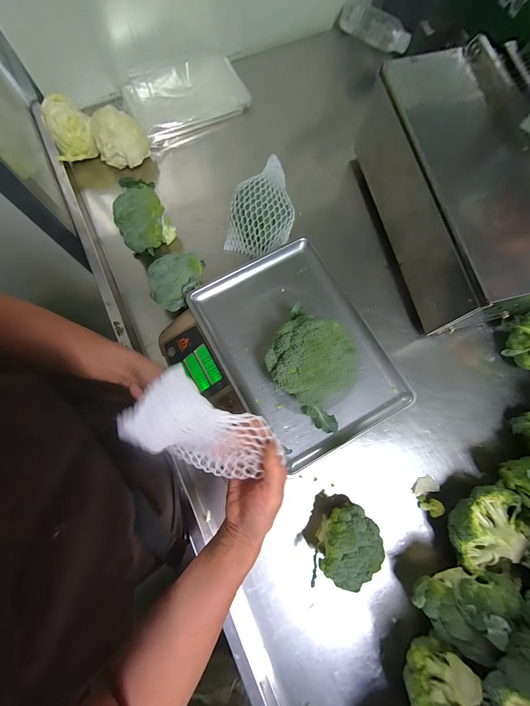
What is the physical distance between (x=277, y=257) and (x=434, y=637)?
0.680m

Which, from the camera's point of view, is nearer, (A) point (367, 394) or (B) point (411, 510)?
(A) point (367, 394)

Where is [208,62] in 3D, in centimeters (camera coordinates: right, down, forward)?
(-15.1, -76.9, 75.6)

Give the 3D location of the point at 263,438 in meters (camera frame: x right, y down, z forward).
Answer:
(-0.001, 0.102, 0.298)

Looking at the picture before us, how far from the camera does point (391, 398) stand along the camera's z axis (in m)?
0.419

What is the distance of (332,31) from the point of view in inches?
34.34

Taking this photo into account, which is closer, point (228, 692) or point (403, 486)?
point (403, 486)

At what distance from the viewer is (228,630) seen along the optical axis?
392mm

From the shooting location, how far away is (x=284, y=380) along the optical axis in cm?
35.4

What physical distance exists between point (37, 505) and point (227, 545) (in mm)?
199

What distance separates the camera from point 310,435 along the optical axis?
15.86 inches

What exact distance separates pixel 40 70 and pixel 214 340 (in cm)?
126.0

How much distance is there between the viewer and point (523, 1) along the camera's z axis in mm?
769

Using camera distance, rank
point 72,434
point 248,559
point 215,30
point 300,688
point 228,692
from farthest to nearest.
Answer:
point 215,30 > point 228,692 > point 300,688 > point 248,559 > point 72,434

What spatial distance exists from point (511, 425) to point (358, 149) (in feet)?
2.348

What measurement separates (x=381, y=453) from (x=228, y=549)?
0.345 meters

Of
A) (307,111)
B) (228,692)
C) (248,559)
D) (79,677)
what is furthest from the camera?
(307,111)

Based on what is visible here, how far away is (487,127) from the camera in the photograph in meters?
0.565

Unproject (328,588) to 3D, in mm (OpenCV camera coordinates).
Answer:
(117, 433, 451)

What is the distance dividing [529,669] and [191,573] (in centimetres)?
41.8

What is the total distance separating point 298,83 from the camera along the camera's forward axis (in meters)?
0.994

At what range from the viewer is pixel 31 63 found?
36.71 inches

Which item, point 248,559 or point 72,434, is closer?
point 72,434
